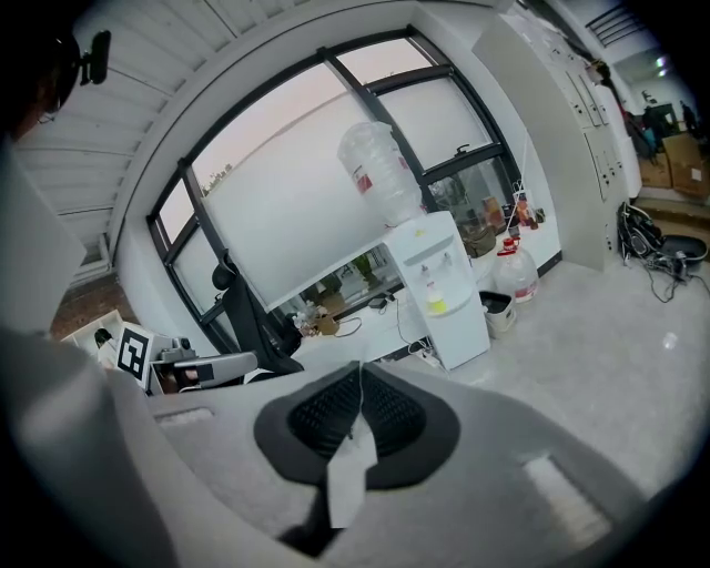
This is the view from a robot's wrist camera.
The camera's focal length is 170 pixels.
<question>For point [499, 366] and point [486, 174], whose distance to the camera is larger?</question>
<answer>Point [486, 174], I'd say.</answer>
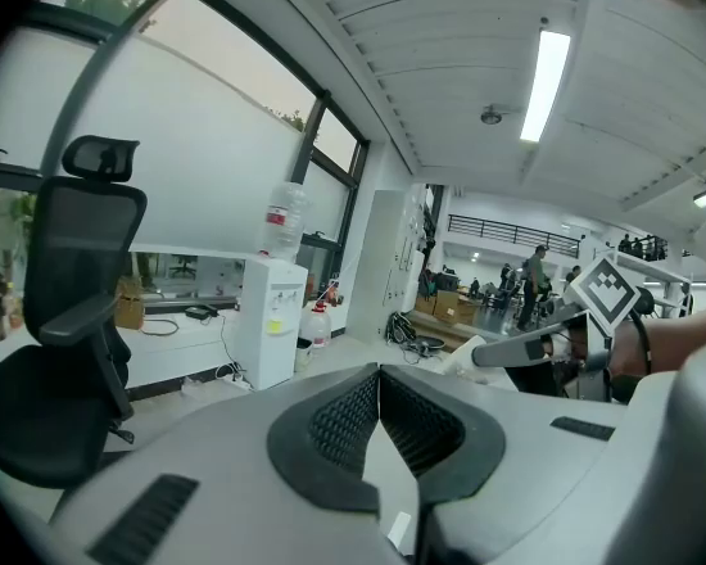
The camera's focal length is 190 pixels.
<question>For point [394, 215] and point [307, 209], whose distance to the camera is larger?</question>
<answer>Point [394, 215], I'd say.</answer>
